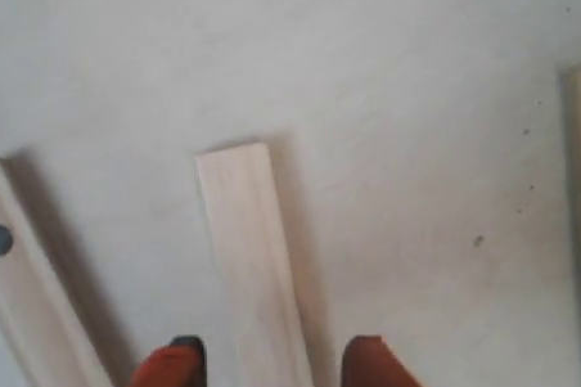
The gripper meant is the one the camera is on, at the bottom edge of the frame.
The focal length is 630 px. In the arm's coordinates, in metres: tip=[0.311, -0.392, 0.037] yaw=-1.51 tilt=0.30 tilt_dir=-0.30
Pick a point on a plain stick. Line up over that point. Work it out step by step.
Plain stick: at (255, 268)
Where the gripper would land: (262, 330)
Gap right in the picture: about -0.001 m
Gap up in the picture: about 0.015 m
Picture right, in the arm's axes = (cos(yaw), sin(yaw)) = (cos(-1.51), sin(-1.51)) = (0.061, -0.998)
Picture up, in the arm's axes = (-sin(yaw), cos(yaw)) = (0.998, 0.061)
Move = gap right * picture right + gap up * picture up = -0.001 * (0.061, -0.998) + 0.015 * (0.998, 0.061) = (0.015, 0.002) m
New position = tip + move = (0.311, -0.392) + (0.015, 0.002) = (0.326, -0.390) m
Distance to move = sqrt(0.015^2 + 0.002^2) = 0.015 m
Already lined up (within 0.02 m)? 0.015 < 0.02, so yes
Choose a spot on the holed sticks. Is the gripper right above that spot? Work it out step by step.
Holed sticks: at (18, 282)
Where the gripper would land: (262, 330)
Gap right in the picture: about -0.057 m
Gap up in the picture: about 0.013 m
Picture right, in the arm's axes = (cos(yaw), sin(yaw)) = (cos(-1.51), sin(-1.51)) = (0.061, -0.998)
Picture up, in the arm's axes = (-sin(yaw), cos(yaw)) = (0.998, 0.061)
Move = gap right * picture right + gap up * picture up = -0.057 * (0.061, -0.998) + 0.013 * (0.998, 0.061) = (0.009, 0.058) m
New position = tip + move = (0.311, -0.392) + (0.009, 0.058) = (0.320, -0.334) m
Distance to move = sqrt(0.009^2 + 0.058^2) = 0.059 m
Lined up (within 0.02 m)? 0.059 >= 0.02, so no
